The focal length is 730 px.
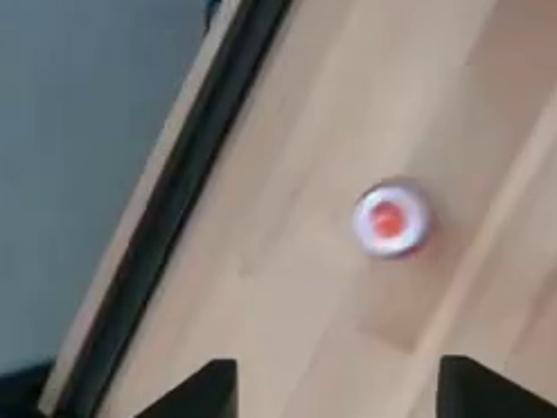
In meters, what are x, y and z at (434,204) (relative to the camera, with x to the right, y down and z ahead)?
(0.084, -0.002, 0.395)

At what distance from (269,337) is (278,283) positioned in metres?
0.031

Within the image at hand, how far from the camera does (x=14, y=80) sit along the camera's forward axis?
1427mm

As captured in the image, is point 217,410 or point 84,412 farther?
point 84,412

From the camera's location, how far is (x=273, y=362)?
413 mm

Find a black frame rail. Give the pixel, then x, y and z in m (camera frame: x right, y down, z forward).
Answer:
(206, 143), at (-0.041, -0.037, 0.423)

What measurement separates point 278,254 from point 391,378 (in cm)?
9.3

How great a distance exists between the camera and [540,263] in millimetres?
379

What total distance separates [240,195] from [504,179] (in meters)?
0.146

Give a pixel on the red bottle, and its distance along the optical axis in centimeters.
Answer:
[391, 220], 39.7 centimeters

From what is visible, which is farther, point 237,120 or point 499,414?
point 237,120

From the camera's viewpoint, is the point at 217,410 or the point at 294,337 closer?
the point at 217,410

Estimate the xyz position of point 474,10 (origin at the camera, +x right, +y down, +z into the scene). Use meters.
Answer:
(0.104, -0.105, 0.396)

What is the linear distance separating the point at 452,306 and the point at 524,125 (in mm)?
102

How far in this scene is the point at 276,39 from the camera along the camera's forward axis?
42.4cm

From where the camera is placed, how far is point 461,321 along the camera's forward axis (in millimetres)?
387

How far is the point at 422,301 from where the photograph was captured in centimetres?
39.3

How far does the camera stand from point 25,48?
1424 mm

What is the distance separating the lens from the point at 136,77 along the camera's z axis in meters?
1.364
